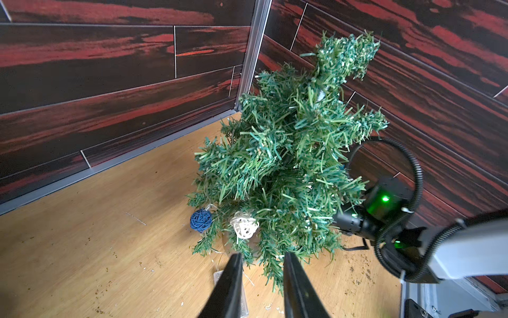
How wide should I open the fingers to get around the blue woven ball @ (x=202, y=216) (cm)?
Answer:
3.0 cm.
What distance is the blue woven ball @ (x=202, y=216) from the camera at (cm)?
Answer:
25.4 cm.
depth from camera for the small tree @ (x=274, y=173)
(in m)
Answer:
0.195 m.
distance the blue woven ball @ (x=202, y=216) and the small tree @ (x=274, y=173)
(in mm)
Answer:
130 mm.
